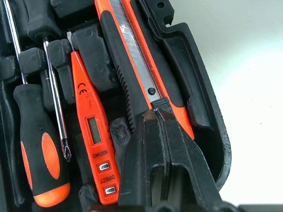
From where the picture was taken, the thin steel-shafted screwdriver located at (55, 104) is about 120 millimetres away.
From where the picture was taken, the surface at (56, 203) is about 106 millimetres away.
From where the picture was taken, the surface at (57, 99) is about 121 millimetres away.
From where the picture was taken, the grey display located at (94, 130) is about 111 millimetres away.
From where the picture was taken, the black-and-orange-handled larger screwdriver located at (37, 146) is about 109 millimetres away.
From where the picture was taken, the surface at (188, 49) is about 113 millimetres away.
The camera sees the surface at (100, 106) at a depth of 115 millimetres.
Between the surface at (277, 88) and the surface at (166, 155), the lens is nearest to the surface at (166, 155).
